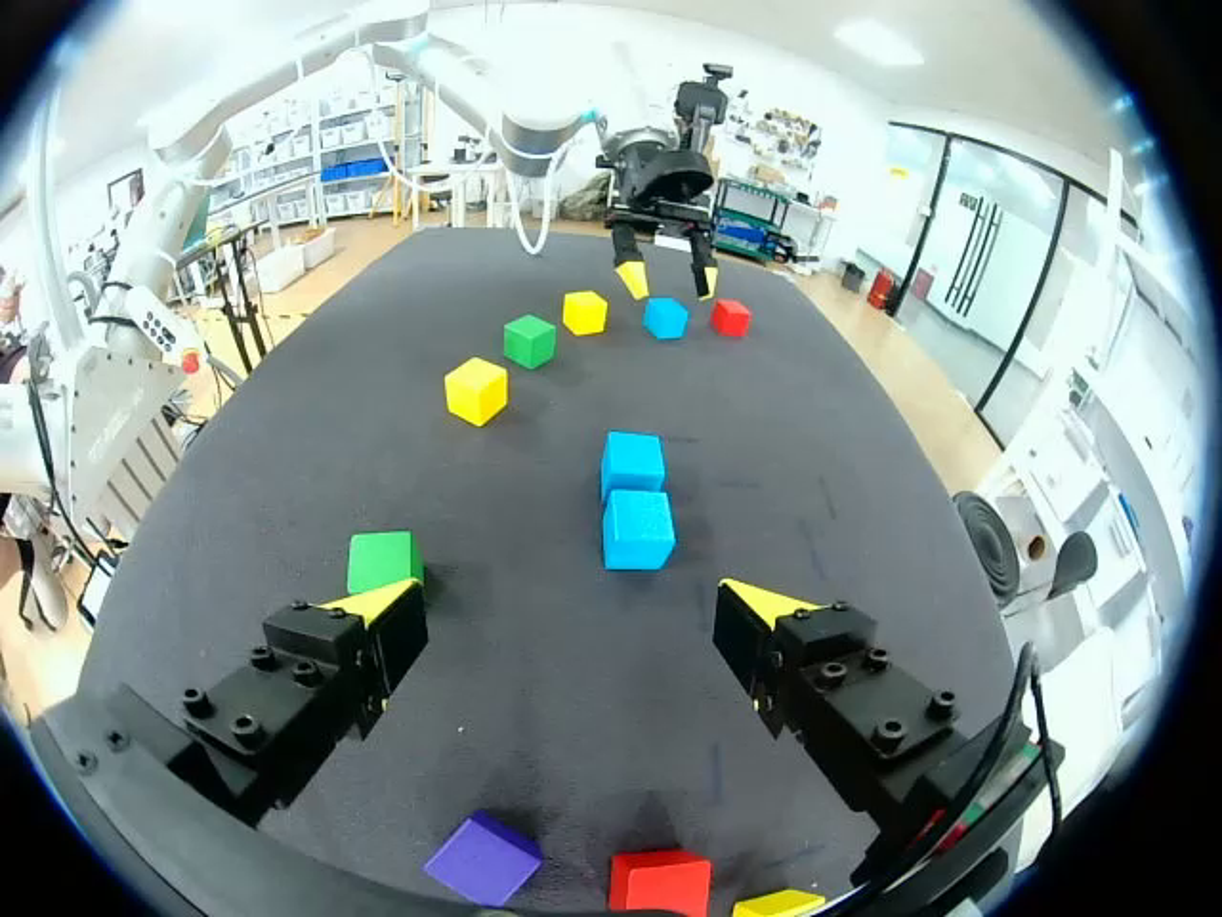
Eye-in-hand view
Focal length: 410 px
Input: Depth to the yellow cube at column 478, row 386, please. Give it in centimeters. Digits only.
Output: 24.8
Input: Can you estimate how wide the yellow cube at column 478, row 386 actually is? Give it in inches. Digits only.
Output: 1.6
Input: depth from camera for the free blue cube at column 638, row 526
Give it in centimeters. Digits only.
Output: 18.8
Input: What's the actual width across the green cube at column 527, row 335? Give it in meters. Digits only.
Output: 0.040
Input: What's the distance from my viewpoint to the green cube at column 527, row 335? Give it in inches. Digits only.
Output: 11.9
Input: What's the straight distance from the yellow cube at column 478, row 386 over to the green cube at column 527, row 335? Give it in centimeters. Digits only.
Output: 7.5
